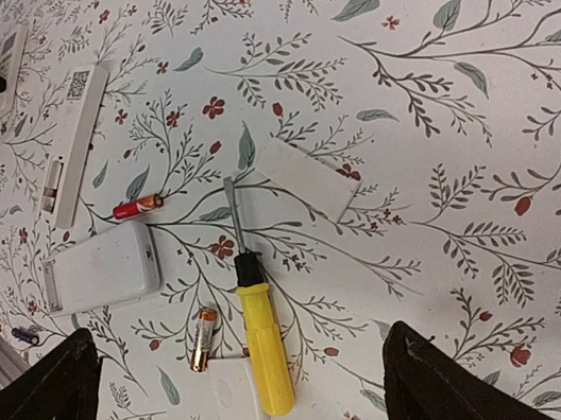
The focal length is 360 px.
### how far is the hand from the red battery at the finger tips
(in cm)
approx. 16.7 cm

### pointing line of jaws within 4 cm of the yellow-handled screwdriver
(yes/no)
no

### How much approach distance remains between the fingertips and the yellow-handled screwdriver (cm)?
approx. 6.5 cm

